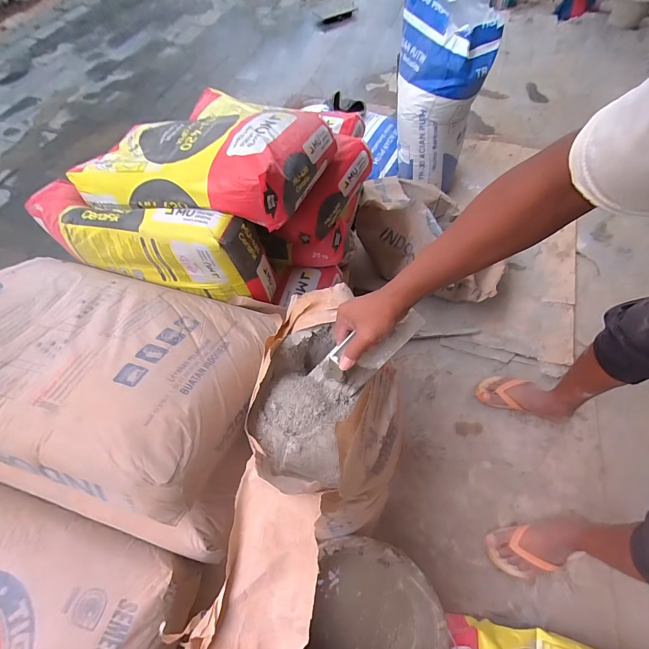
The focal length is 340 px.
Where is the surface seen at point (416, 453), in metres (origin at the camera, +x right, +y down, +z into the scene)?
(0.248, 0.348, 0.885)

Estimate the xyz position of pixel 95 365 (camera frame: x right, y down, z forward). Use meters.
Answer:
(-0.321, 0.058, 0.476)

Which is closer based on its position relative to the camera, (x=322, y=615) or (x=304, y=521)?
(x=304, y=521)

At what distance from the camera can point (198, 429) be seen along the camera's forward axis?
43.8 cm

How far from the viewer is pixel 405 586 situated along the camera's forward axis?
658 millimetres

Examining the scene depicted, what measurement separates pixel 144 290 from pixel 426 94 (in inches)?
40.60

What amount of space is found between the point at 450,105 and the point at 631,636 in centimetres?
141.9

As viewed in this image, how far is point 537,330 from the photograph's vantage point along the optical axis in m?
1.036

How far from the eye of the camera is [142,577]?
463 mm

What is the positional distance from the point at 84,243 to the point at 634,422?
140.8cm

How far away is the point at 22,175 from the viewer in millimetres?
1612

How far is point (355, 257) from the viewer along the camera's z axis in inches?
43.04

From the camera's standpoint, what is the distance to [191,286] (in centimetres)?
64.5

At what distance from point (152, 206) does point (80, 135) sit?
5.584ft

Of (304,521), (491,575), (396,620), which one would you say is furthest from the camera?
(491,575)

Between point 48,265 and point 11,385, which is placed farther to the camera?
point 48,265

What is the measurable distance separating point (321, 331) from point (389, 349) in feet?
0.395

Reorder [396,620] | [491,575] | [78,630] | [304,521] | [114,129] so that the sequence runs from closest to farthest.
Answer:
[304,521], [78,630], [396,620], [491,575], [114,129]

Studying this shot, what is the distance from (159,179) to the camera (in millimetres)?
577

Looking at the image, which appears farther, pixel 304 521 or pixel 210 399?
pixel 210 399

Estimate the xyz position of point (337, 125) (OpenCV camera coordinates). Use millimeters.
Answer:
(37, -531, 920)

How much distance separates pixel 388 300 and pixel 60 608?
58.9cm

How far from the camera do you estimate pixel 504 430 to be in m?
0.906
